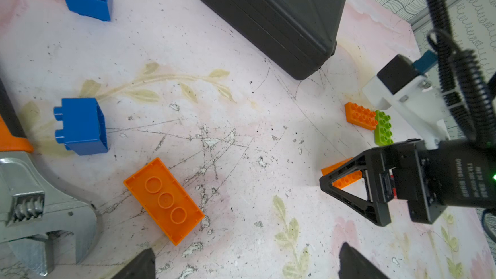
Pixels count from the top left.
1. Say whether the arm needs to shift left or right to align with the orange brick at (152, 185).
left
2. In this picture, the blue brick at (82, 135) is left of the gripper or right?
left
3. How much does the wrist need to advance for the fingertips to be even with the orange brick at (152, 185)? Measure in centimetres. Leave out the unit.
6.8
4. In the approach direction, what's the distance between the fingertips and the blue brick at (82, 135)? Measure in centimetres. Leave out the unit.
5.9
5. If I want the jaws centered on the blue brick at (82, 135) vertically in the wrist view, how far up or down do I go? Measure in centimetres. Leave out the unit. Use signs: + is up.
3.8
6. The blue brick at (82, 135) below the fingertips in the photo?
no
